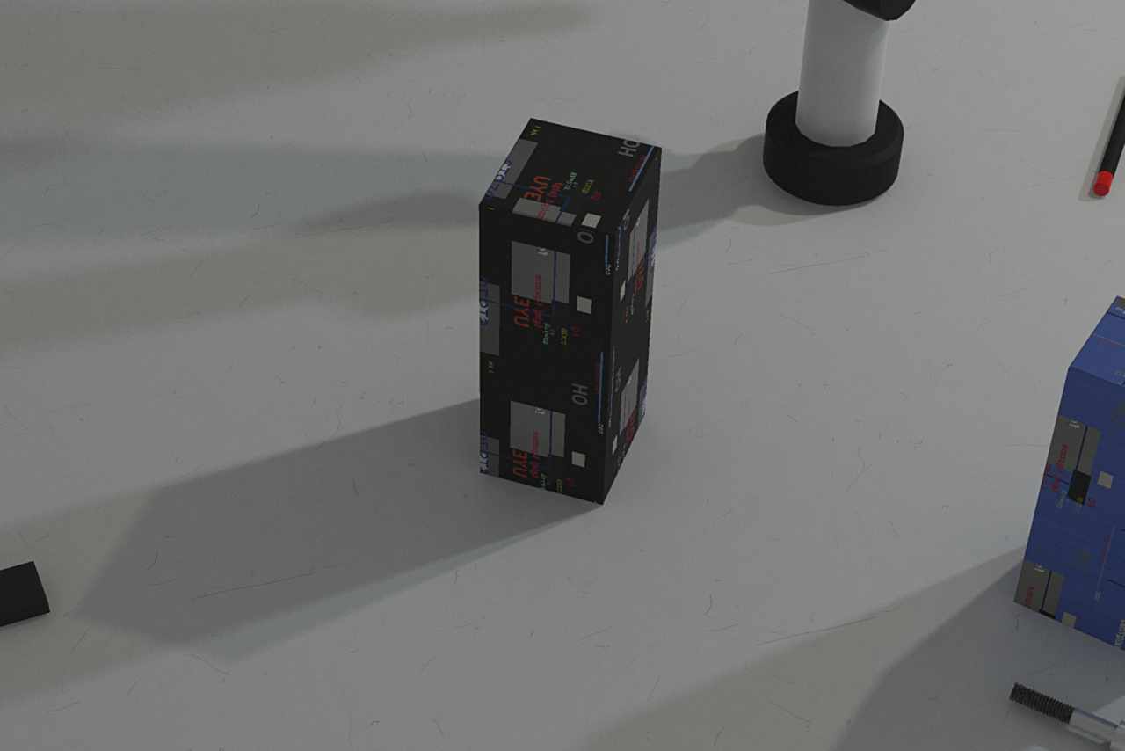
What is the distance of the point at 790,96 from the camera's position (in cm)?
143.1

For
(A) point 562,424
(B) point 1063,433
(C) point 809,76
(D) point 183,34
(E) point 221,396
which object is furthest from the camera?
(D) point 183,34

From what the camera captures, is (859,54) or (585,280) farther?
(859,54)

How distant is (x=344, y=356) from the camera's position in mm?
1300

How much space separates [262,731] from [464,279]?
34.5 cm

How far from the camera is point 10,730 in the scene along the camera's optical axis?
1104 mm

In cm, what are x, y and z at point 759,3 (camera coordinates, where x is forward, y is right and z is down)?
(156.6, 13.4, -25.3)

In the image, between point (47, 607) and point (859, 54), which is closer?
point (47, 607)

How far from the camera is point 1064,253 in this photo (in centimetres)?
138.0

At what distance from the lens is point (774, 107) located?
56.06 inches

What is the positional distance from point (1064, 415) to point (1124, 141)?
0.421 meters

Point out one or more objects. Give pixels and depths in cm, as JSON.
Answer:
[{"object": "bolt", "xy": [1070, 716], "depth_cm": 111.0}]

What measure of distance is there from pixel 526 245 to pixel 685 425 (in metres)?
0.195

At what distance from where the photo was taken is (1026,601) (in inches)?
46.08

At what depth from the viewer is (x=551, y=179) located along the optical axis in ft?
3.683

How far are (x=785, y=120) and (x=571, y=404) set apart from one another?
31.9cm

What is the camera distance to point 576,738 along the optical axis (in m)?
1.107

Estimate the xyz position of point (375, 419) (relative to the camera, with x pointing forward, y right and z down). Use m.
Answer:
(1.264, -0.103, 0.024)
